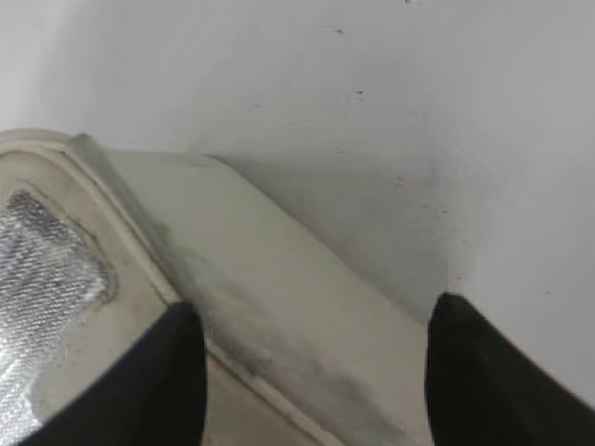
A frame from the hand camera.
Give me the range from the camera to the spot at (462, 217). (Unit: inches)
10.1 inches
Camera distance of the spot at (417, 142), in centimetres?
25.9 centimetres
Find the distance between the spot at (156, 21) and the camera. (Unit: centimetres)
28.9 centimetres
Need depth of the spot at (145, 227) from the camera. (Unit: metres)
0.168 metres
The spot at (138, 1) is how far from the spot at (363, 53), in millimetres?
104 millimetres
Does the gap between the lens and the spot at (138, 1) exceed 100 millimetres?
yes
